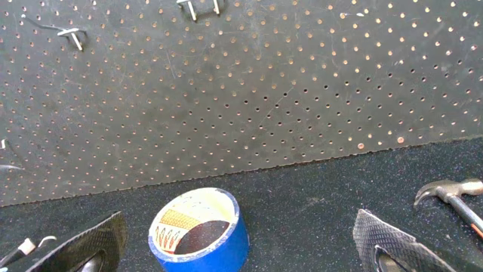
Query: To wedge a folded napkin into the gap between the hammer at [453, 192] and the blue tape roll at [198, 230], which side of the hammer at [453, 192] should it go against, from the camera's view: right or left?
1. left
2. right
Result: 1. left
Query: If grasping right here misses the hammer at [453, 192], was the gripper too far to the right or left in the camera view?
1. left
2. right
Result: 1. left
